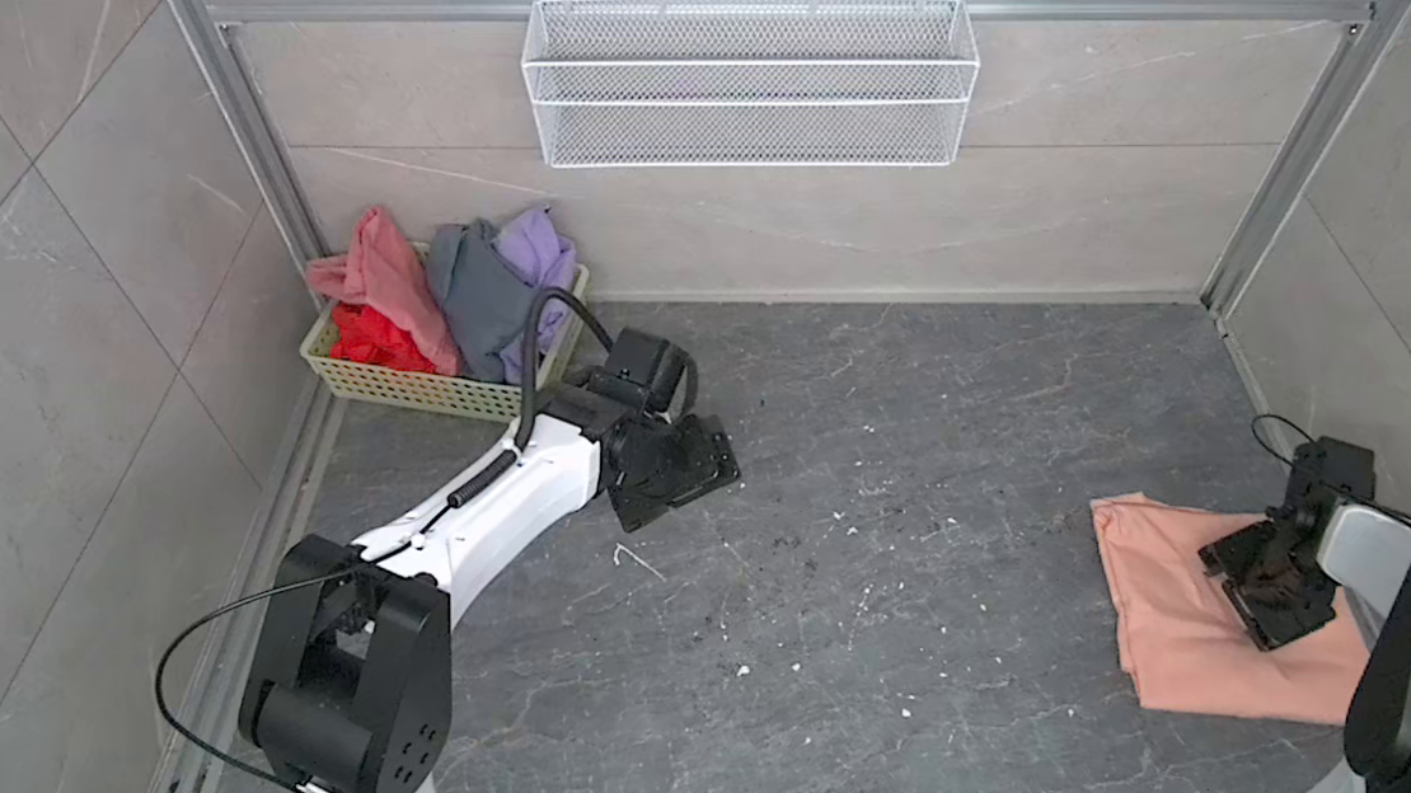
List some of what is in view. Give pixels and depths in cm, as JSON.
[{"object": "green plastic laundry basket", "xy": [443, 392], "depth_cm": 106.5}, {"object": "pink t-shirt", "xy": [378, 271], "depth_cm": 106.7}, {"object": "red t-shirt", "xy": [357, 333], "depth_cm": 101.1}]
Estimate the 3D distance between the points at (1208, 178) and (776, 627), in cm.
75.0
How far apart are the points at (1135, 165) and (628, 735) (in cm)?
86.0
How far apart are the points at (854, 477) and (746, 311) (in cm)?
28.5
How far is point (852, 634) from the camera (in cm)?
93.5
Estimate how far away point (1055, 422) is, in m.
1.11
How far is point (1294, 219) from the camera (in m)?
1.13
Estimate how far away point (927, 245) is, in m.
1.20
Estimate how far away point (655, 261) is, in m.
1.22
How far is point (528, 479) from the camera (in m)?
0.59
